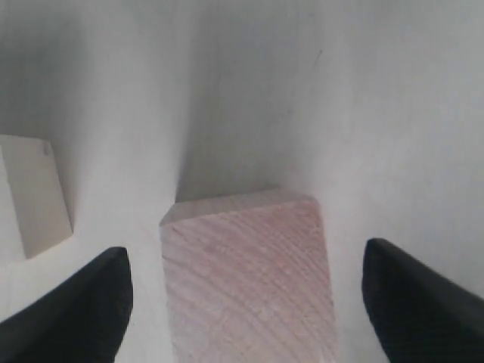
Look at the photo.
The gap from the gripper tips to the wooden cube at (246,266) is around 0.013 metres.
